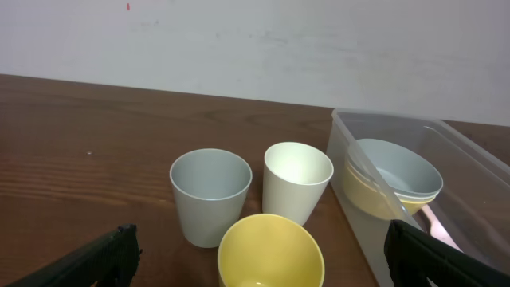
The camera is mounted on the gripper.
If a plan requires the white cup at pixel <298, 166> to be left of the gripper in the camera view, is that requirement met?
No
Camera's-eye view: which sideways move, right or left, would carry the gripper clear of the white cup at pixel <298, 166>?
Left
